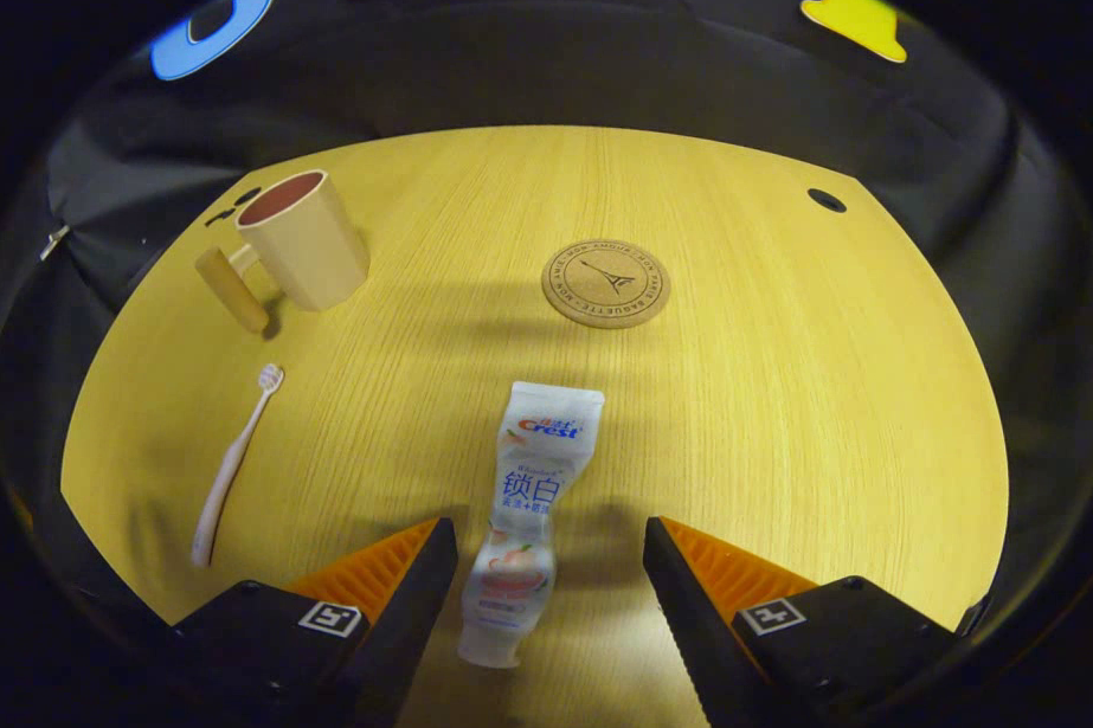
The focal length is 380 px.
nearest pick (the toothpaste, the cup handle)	toothpaste
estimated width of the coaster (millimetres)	90
